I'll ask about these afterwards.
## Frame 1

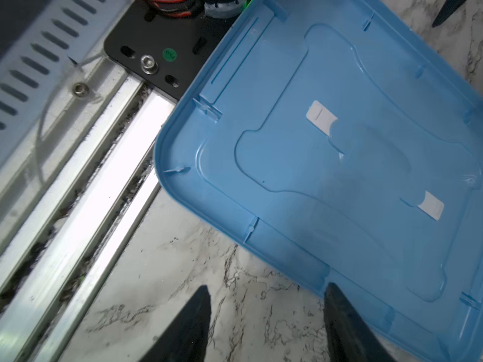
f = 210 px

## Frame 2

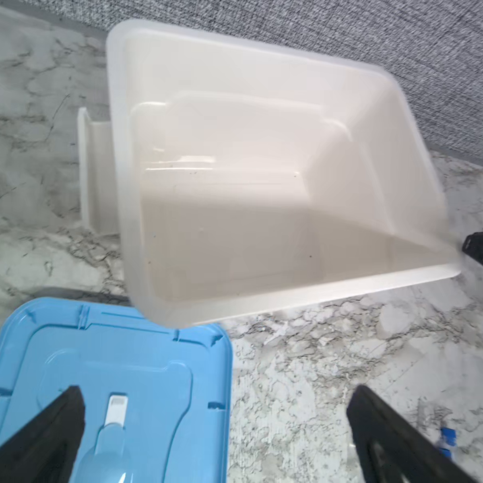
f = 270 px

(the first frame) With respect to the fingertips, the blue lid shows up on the right side of the frame.
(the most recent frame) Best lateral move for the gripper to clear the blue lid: right.
